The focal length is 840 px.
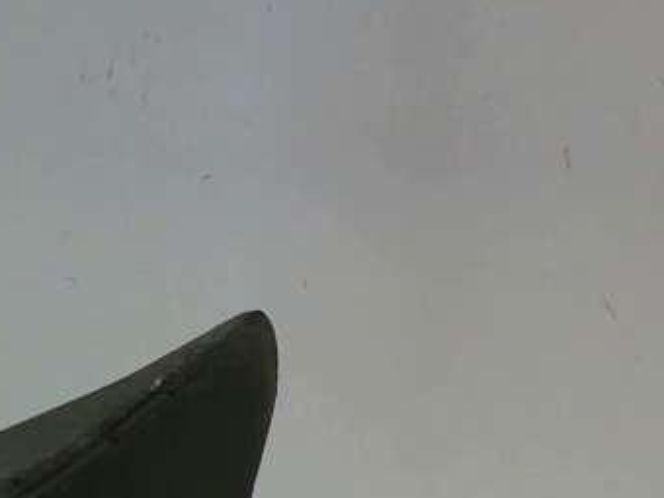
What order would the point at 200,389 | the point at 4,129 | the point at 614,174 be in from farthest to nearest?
the point at 614,174 → the point at 4,129 → the point at 200,389

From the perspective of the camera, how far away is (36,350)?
1.085 ft

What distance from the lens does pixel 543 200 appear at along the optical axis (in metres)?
0.361

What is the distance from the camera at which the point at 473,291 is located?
13.81 inches

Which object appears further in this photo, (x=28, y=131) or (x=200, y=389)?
(x=28, y=131)

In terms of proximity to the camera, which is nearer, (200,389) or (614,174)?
(200,389)

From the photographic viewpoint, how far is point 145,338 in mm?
335

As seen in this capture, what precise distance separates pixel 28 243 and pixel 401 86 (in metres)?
0.155

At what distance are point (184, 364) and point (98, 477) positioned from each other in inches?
1.16

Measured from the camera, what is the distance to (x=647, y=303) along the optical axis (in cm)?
35.8

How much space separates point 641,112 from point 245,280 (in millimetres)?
194

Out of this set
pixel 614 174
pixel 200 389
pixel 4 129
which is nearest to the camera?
pixel 200 389

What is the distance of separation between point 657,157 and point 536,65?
71 millimetres

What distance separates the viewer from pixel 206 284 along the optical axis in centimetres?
34.1

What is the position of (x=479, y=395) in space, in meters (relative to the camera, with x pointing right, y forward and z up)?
(0.061, 0.344, -0.061)

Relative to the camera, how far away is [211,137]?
1.149 feet

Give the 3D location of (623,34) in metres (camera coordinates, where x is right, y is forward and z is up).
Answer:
(0.138, 0.380, 0.103)

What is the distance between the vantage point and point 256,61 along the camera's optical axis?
0.358m

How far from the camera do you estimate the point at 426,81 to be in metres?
0.364

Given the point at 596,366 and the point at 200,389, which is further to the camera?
the point at 596,366

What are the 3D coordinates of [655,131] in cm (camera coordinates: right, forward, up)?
(15.1, 37.3, 5.5)

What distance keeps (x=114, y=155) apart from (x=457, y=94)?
0.459ft

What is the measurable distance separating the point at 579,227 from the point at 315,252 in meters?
0.116
